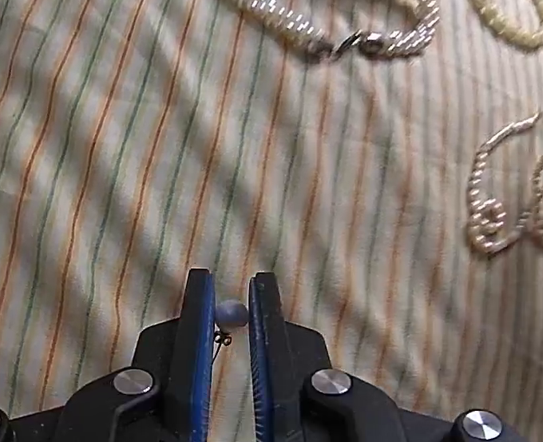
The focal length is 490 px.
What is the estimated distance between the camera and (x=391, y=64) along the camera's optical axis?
0.627ft

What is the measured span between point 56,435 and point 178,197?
9.6 centimetres

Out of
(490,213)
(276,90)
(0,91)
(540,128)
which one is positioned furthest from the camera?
(540,128)

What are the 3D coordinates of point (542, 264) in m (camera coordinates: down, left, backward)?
(0.023, -0.123, -0.199)

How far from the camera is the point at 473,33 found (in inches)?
8.46

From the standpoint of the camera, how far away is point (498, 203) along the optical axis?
0.196m

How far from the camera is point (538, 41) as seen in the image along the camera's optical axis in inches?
8.94

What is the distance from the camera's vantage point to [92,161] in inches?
5.68

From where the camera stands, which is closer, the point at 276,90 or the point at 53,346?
the point at 53,346

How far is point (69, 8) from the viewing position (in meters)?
0.151

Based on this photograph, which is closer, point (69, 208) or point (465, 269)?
point (69, 208)

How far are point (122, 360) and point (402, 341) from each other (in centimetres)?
9.6

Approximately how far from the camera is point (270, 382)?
8.8 centimetres

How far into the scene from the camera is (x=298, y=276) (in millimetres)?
162

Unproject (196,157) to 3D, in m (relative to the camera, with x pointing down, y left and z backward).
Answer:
(-0.020, 0.024, -0.157)

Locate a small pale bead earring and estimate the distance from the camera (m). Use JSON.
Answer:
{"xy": [230, 315], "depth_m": 0.151}

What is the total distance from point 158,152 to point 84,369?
0.235 feet

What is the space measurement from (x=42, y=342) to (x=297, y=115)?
113 mm
